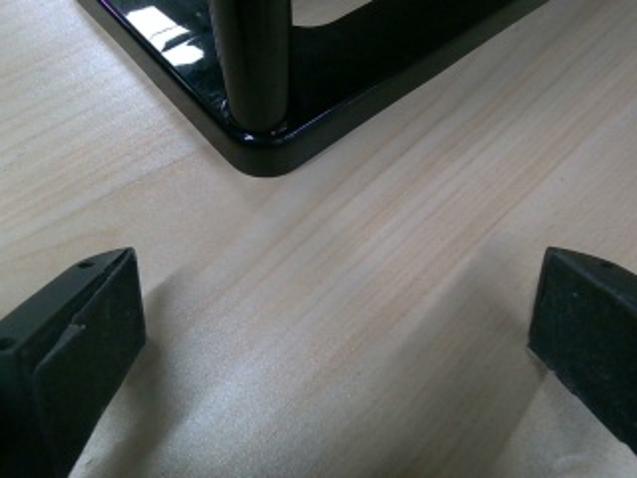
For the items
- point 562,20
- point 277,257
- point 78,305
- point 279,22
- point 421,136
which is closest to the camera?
point 78,305

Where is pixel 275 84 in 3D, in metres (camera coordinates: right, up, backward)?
(-0.010, 0.036, -0.099)

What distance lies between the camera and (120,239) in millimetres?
107

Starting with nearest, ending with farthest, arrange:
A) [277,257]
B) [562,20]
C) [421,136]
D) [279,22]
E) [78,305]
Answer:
[78,305] < [279,22] < [277,257] < [421,136] < [562,20]

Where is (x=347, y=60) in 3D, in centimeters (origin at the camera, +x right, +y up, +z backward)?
(0.8, 5.1, -12.3)

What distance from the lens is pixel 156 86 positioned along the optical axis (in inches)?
5.15

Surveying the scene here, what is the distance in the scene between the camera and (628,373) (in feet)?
0.23

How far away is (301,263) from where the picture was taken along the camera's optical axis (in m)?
0.11

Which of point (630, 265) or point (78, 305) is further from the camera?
point (630, 265)

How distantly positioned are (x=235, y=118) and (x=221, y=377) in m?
0.06

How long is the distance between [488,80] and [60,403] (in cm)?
14.2

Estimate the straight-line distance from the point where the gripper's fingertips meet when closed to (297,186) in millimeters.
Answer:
24

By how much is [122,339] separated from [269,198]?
5.3 cm

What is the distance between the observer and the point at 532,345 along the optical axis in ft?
0.32

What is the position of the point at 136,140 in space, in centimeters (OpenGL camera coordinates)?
(-5.2, 2.8, -12.1)

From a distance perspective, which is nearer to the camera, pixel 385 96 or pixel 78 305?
pixel 78 305

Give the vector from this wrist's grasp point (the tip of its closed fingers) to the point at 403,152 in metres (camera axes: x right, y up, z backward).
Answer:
(0.021, 0.032, -0.011)

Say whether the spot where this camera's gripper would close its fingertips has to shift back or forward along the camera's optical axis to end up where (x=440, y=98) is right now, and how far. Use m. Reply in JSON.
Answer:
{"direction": "forward", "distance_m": 0.021}

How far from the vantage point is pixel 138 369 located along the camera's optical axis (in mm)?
93

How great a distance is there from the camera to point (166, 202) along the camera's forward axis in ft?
0.37

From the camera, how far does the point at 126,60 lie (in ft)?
0.44

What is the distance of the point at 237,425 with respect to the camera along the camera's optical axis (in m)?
0.09

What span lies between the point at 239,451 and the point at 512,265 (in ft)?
0.26

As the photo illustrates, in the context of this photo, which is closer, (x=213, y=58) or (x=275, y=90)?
(x=275, y=90)

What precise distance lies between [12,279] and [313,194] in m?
0.08

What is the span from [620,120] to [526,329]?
0.08m

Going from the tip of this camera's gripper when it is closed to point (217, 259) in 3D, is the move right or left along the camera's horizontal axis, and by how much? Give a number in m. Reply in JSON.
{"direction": "left", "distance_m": 0.028}
